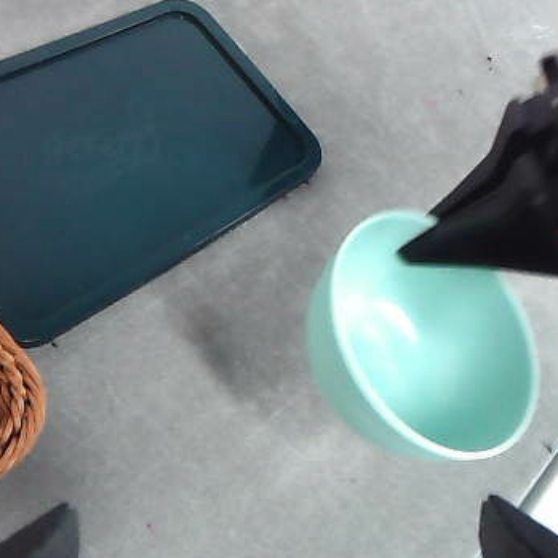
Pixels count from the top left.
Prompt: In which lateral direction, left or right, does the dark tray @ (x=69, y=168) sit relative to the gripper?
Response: Left.

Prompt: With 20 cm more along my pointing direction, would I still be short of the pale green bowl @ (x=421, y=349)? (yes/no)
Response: Yes.

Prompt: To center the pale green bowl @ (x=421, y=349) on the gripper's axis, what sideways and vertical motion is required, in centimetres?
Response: Right: 7.9 cm; down: 7.7 cm.

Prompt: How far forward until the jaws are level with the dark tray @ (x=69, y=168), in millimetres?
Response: Roughly 346 mm.

